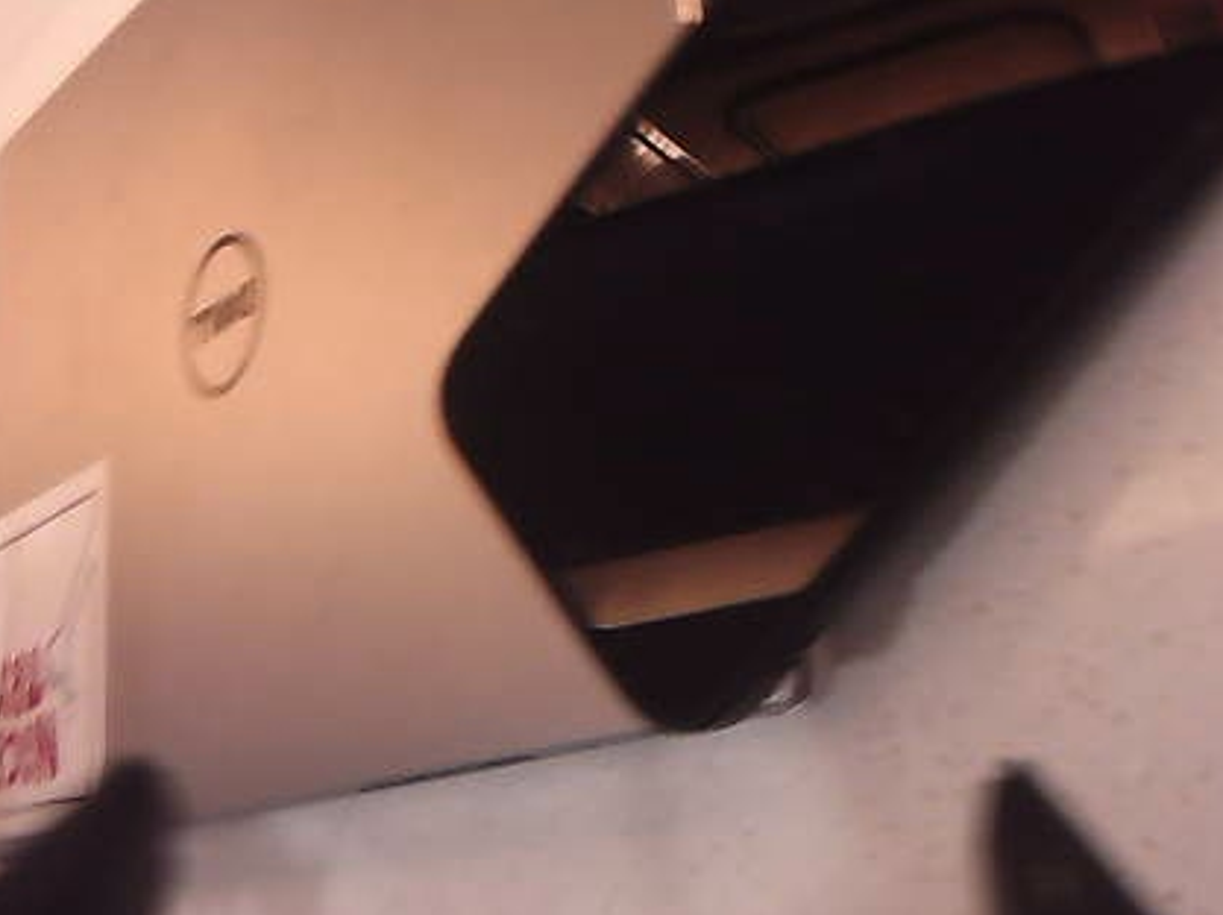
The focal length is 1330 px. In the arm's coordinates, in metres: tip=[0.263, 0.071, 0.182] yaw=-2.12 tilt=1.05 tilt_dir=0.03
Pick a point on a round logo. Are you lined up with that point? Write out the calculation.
Round logo: pixel (224, 318)
Where the gripper would land if lowered vertically: (1200, 760)
Error right in the image ≈ -0.224 m
Error up in the image ≈ 0.086 m
Image right, in the arm's axes = (cos(yaw), sin(yaw)) = (cos(-2.12), sin(-2.12)) = (-0.522, -0.853)
Image up, in the arm's axes = (-sin(yaw), cos(yaw)) = (0.853, -0.522)
Move = error right × image right + error up × image up = -0.224 × (-0.522, -0.853) + 0.086 × (0.853, -0.522) = (0.190, 0.146) m
Target = tip + move = (0.263, 0.071) + (0.190, 0.146) = (0.453, 0.217) m
Length of the move = √(0.190² + 0.146²) = 0.240 m
Lined up (within 0.02 m)? 0.240 ≥ 0.02, so no
